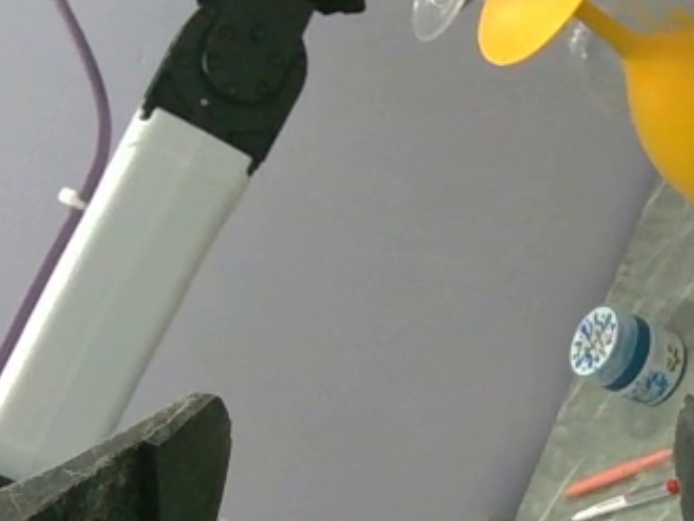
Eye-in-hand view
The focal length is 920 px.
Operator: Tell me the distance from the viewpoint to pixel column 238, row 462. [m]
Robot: About 0.797m.
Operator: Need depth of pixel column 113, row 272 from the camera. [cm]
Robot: About 43.1cm.
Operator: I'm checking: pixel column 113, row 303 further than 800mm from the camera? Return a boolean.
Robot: False
